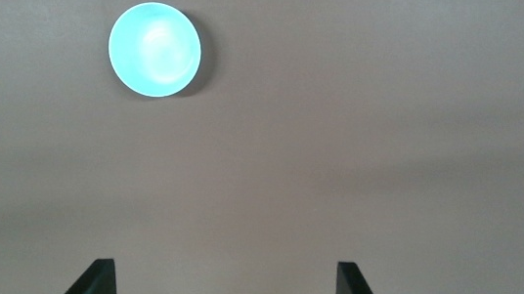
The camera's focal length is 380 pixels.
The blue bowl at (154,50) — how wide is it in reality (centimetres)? I'd put it at 12.1 cm.
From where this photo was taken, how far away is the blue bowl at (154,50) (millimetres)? Approximately 528 mm.
